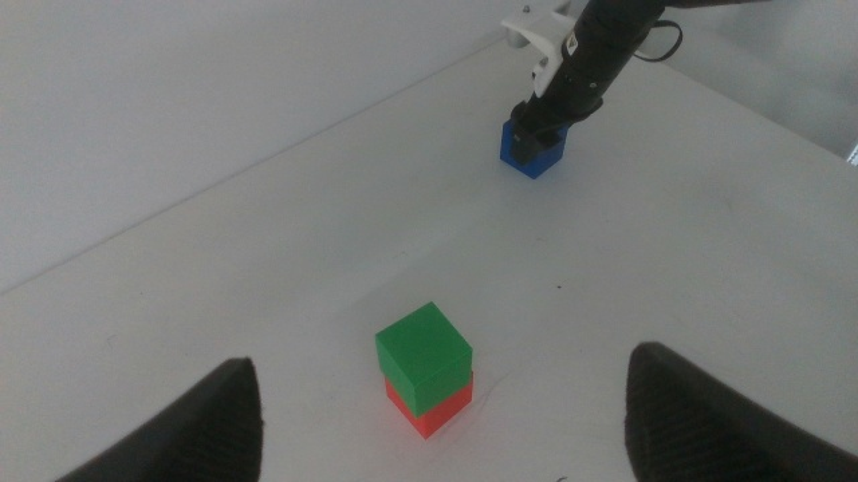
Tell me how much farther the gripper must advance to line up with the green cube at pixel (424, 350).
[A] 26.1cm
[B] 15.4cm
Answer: [A] 26.1cm
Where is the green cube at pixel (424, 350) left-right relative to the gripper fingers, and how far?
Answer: Left 0.7cm.
